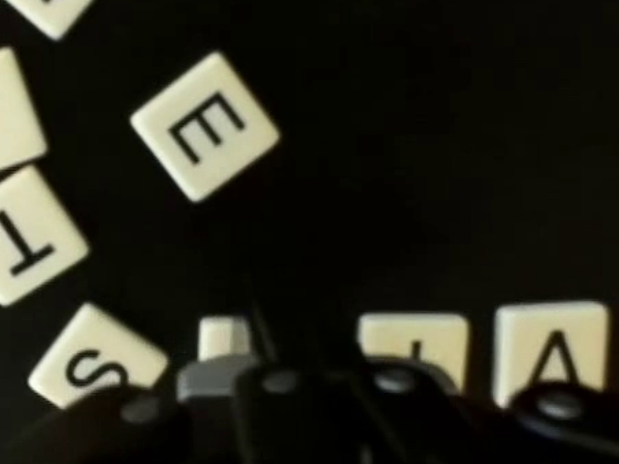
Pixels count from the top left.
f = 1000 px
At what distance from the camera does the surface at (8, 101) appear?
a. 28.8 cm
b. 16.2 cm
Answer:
b. 16.2 cm
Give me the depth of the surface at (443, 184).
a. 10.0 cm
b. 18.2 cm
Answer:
b. 18.2 cm
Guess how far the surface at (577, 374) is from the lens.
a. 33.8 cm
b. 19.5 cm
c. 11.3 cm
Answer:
b. 19.5 cm
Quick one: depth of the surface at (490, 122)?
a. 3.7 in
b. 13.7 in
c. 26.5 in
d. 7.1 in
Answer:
d. 7.1 in
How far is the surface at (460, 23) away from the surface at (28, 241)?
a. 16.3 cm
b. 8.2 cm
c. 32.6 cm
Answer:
b. 8.2 cm
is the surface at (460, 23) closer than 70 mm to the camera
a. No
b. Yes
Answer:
a. No
